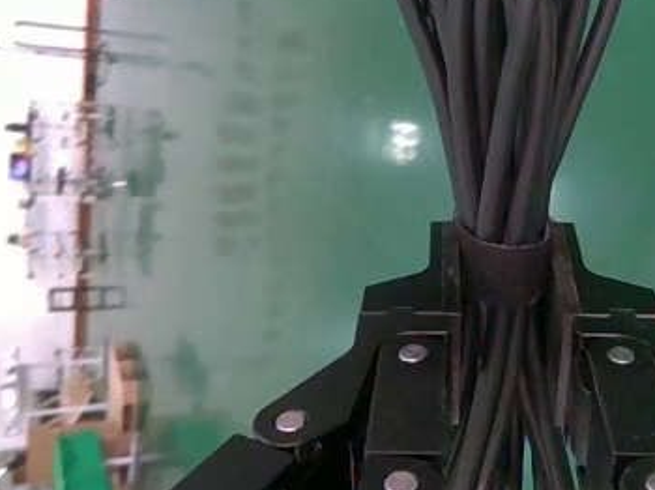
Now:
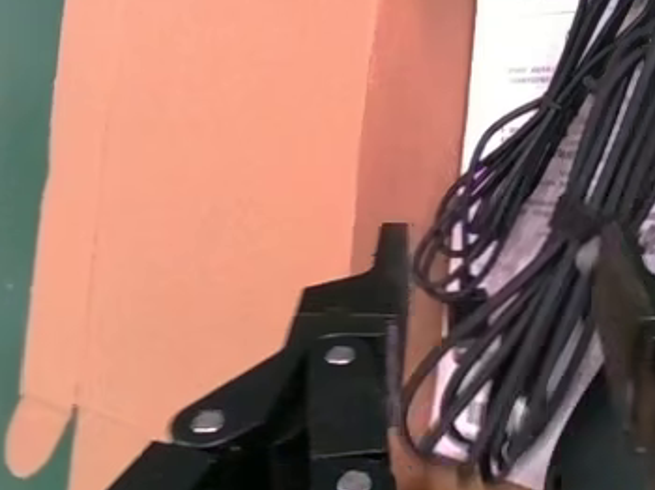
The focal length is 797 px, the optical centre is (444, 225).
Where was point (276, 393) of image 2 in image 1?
on the gripper
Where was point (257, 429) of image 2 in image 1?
on the gripper
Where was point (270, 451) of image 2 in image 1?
on the gripper
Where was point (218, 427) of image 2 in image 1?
on the gripper
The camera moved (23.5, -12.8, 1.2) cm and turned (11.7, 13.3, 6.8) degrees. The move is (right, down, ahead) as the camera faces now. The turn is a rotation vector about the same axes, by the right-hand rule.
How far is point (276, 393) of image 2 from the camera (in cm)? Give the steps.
In image 1: it moves with the camera, so can't triangulate
Depth ≈ 11.3 cm
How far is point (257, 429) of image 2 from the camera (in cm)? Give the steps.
In image 1: it moves with the camera, so can't triangulate
Depth ≈ 10.6 cm
